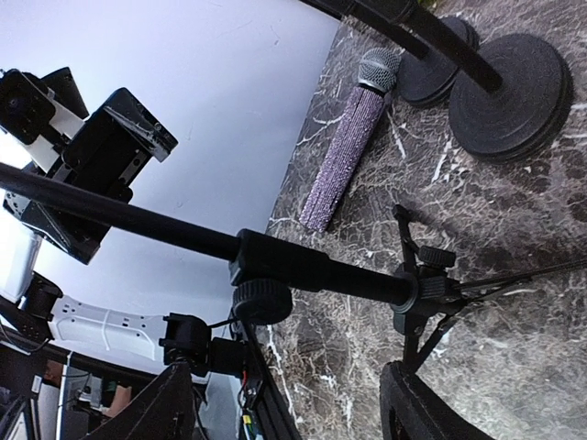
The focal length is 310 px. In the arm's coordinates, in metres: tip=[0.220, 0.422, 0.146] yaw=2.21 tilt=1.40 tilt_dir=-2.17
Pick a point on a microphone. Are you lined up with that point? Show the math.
Microphone: at (380, 63)
Spot straight below the gripper: (494, 382)
Error right in the image ≈ 0.046 m (as if seen from straight overhead; perspective puts the point's pixel left of the landing spot)
Error up in the image ≈ 0.313 m
Image right, in the arm's axes = (cos(yaw), sin(yaw)) = (cos(2.21), sin(2.21)) = (-0.597, 0.803)
Image up, in the arm's axes = (-sin(yaw), cos(yaw)) = (-0.803, -0.597)
Move = error right × image right + error up × image up = 0.046 × (-0.597, 0.803) + 0.313 × (-0.803, -0.597) = (-0.279, -0.150) m
Goal = tip + move = (0.220, 0.422) + (-0.279, -0.150) = (-0.059, 0.272) m
Length of the move = √((-0.279)² + (-0.150)²) = 0.317 m
Lined up (within 0.02 m)? 0.317 ≥ 0.02, so no
